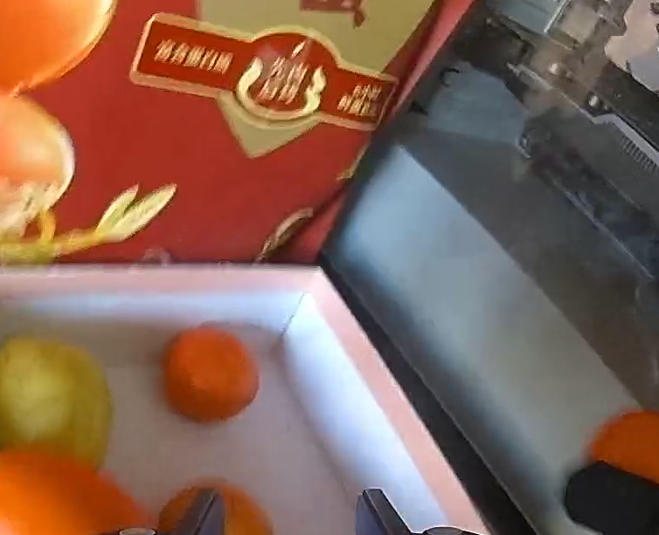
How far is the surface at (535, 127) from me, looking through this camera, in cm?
Its depth is about 36.2 centimetres.
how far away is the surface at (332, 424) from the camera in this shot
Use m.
Approximately 0.321 metres.
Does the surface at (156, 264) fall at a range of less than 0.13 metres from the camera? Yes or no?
No.
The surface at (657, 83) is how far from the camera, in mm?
252 millimetres, roughly.
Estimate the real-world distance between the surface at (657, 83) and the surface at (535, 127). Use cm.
Close to 11.2 centimetres.
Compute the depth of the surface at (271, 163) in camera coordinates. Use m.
It's about 0.277 metres away.
